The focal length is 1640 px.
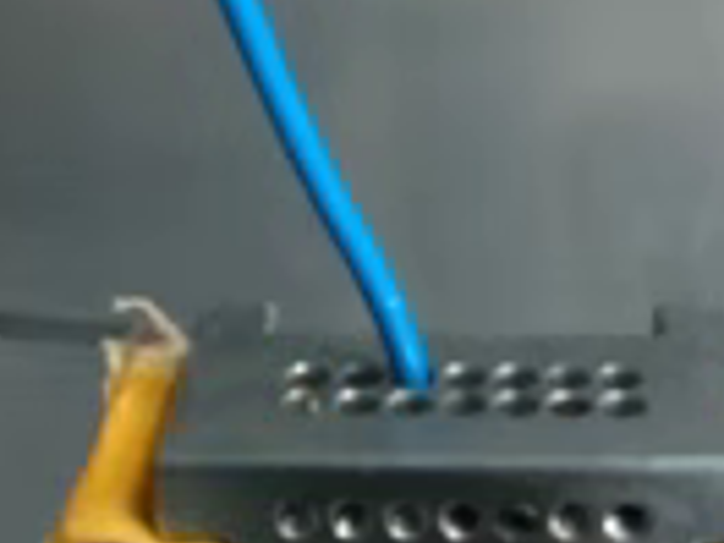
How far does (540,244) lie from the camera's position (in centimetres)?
24.5

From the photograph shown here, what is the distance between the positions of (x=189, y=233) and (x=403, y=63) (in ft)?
0.147

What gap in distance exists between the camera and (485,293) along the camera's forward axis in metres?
0.250

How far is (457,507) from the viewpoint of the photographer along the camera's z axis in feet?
0.369

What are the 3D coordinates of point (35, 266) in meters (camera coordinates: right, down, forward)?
(-0.053, -0.001, 0.272)

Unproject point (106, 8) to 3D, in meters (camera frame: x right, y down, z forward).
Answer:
(-0.039, -0.041, 0.259)

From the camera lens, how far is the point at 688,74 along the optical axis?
234mm

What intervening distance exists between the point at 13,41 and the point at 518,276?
0.291 ft

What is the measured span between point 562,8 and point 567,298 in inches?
1.70

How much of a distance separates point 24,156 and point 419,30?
0.069 metres

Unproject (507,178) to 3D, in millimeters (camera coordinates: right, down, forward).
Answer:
(22, -14, 245)

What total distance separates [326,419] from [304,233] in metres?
0.140

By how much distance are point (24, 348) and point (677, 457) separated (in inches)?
7.18

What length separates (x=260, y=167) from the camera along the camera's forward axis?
25.7 centimetres

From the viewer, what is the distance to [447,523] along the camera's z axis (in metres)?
0.113

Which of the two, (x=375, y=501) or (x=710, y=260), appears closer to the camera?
(x=375, y=501)

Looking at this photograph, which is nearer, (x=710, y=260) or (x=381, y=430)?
(x=381, y=430)

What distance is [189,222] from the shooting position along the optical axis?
0.262 m

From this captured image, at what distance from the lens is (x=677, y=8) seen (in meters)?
0.233

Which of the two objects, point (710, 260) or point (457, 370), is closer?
point (457, 370)

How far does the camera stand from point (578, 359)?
0.401 ft
